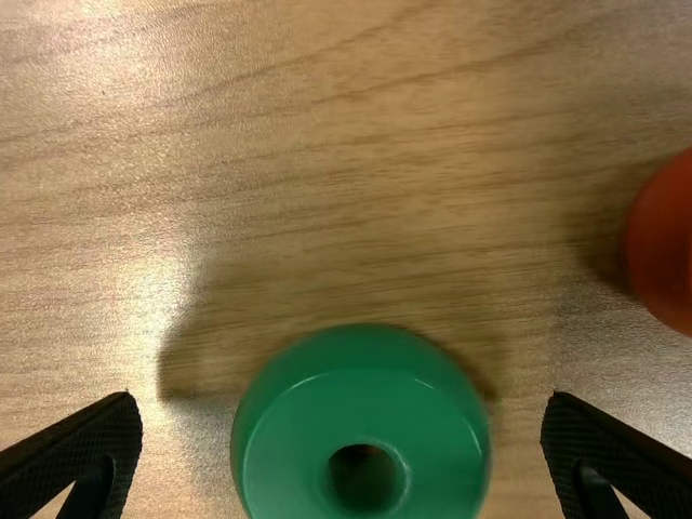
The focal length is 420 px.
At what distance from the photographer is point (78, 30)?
8.8 cm

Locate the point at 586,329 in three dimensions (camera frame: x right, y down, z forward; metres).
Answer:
(0.059, 0.016, 0.099)

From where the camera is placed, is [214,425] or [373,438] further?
[214,425]

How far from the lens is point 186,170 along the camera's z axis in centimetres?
9.3

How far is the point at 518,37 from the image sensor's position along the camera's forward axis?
0.284 feet

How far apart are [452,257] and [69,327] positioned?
0.093m

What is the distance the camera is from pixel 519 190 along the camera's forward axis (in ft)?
0.304

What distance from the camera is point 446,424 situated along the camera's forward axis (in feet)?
0.270

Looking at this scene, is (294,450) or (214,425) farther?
(214,425)

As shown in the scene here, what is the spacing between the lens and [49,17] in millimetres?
87

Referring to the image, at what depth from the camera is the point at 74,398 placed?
0.105m

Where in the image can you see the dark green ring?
(427, 455)

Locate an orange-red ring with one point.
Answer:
(660, 243)

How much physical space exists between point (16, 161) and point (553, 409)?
13.1 centimetres

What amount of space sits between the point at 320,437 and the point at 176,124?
0.239ft

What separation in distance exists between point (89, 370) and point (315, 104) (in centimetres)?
8.4

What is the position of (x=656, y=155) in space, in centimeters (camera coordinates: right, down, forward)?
(6.9, -2.3, 9.1)

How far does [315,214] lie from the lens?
0.095 m
